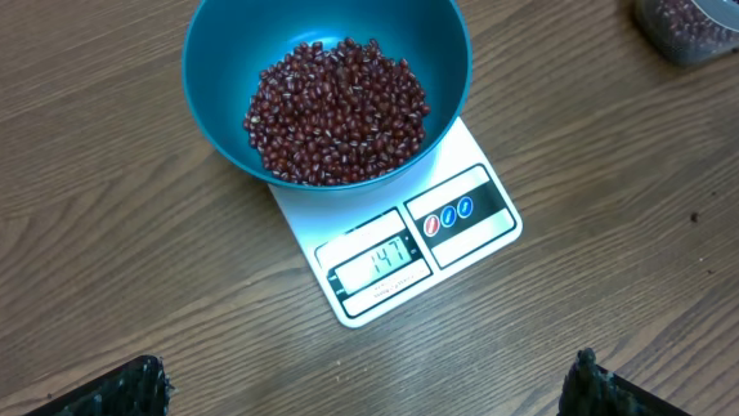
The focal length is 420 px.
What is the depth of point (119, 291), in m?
0.306
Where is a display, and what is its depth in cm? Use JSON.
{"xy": [385, 258], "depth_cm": 29.9}
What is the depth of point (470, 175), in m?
0.311
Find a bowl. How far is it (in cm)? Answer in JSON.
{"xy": [245, 32], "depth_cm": 28.1}
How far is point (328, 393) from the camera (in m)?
0.291
